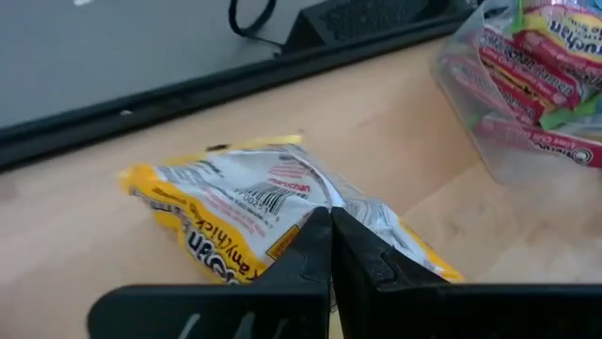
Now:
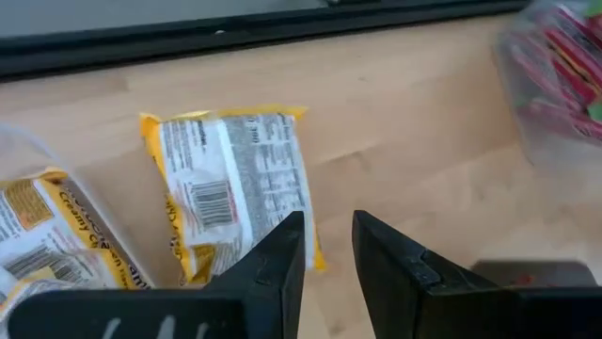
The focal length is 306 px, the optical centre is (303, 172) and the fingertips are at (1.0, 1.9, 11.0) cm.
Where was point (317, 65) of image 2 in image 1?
[249, 125]
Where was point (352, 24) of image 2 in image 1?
[282, 76]
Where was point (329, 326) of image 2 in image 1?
out of view
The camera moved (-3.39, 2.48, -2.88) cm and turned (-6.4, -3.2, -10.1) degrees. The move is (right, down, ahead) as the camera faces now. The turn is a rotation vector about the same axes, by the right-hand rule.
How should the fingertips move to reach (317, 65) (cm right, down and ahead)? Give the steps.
Same point in image 1: (249, 125)
Lens distortion: small
With the camera's turn undone = (249, 125) rotated by (6.4, 3.2, 10.1) degrees = (278, 82)
Parallax in x = 278 - 317 = -39 px
Pixels from centre = 278 - 303 = -25 px
Depth = (focal length * move right - pixels from centre * move ahead) / parallax = (306 * (-3.39) - (-25) * (-2.88)) / (-39) = (-1037.34 - 72) / (-39) = -1109.34 / (-39) = 28.4 cm
Right of the camera = (x - centre x) * depth / focal length = (317 - 303) * 28.4 / 306 = 1.3 cm
Down from the camera = (y - centre y) * depth / focal length = (65 - 172) * 28.4 / 306 = -9.9 cm
From the fingertips = (right, down, depth) - fingertips = (1.3, -9.9, 28.4) - (1.0, 1.9, 11.0) = (0.3, -11.8, 17.4) cm
If I closed now, would that point be between the fingertips? no
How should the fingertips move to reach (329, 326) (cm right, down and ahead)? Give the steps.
Same point in image 1: out of view, so can't triangulate
Depth ~ 25.3 cm
Right of the camera = (x - centre x) * depth / focal length = (329 - 303) * 25.3 / 306 = 2.1 cm
Down from the camera = (y - centre y) * depth / focal length = (326 - 172) * 25.3 / 306 = 12.7 cm
From the fingertips = (right, down, depth) - fingertips = (2.1, 12.7, 25.3) - (1.0, 1.9, 11.0) = (1.1, 10.8, 14.3) cm
If I closed now, would that point be between the fingertips? no
